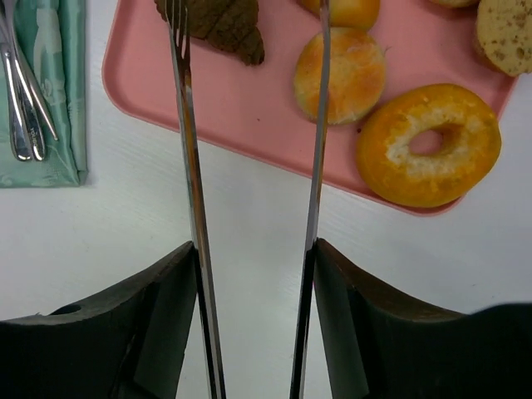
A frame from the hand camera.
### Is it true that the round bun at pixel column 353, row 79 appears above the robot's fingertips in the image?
yes

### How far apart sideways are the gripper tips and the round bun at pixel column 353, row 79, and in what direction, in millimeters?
65 right

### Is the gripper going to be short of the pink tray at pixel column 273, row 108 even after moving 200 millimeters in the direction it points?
no

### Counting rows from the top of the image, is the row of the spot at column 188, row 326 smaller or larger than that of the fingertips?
larger

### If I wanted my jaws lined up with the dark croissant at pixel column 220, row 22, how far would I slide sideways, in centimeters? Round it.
3 left

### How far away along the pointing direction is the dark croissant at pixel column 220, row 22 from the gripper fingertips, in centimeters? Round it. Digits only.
16

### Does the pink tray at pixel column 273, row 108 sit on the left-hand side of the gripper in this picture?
no

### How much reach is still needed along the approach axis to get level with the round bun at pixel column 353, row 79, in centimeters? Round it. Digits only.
13

